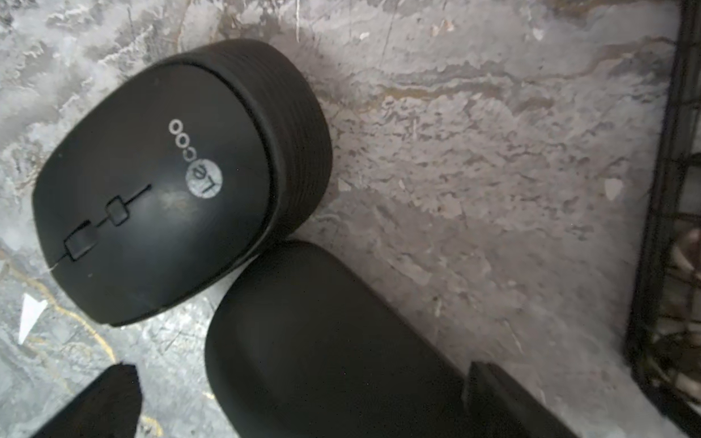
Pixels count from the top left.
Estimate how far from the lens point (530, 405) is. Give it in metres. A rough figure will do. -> 0.08 m
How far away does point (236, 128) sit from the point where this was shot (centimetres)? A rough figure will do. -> 9 cm
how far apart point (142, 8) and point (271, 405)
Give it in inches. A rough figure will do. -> 5 in
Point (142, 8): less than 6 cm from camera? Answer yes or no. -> no
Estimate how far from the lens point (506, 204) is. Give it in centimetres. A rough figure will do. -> 12 cm
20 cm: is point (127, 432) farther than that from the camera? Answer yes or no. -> no
